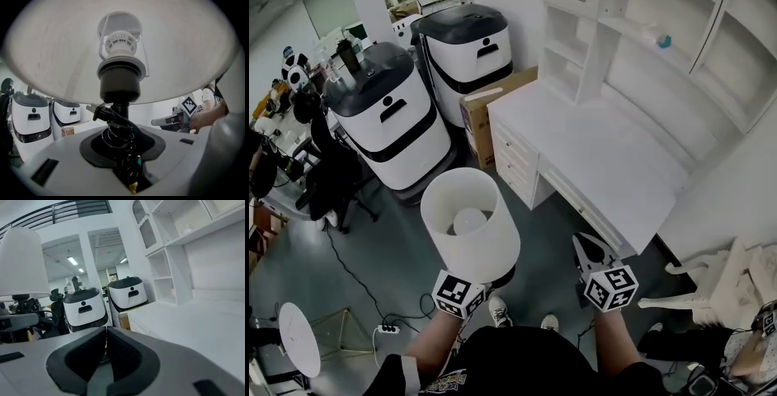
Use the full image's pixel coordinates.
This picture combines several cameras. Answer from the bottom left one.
Operator: What's the depth to pixel x=125, y=308? No need to be exact. Spell it out.
Robot: One thousand three hundred thirty-three millimetres
Operator: How far into the scene is pixel x=146, y=331, counting from the camera? No need to be exact. Spell it out.
Robot: Six hundred twenty-one millimetres
Operator: Looking at this photo, what's the depth of pixel x=138, y=305? No need to be exact. Spell it out.
Robot: One thousand four hundred ten millimetres
Operator: What's the depth to pixel x=33, y=298? No need to be exact. Spell it out.
Robot: One hundred seventy-two millimetres
Operator: Taking 500 millimetres as the threshold, is pixel x=141, y=242 beyond it from the camera? (Y/N)
Robot: Y
Operator: Estimate the camera's range to pixel x=133, y=306. No need to be exact. Spell it out.
Robot: One thousand three hundred fifty-four millimetres
Operator: dist pixel x=133, y=306 to pixel x=76, y=321? No need to be exact. Spell it out.
Robot: Seven hundred eighty-two millimetres
Operator: From this vantage point, how far off is pixel x=76, y=321? No need to be exact. Spell it out.
Robot: One thousand sixty-three millimetres
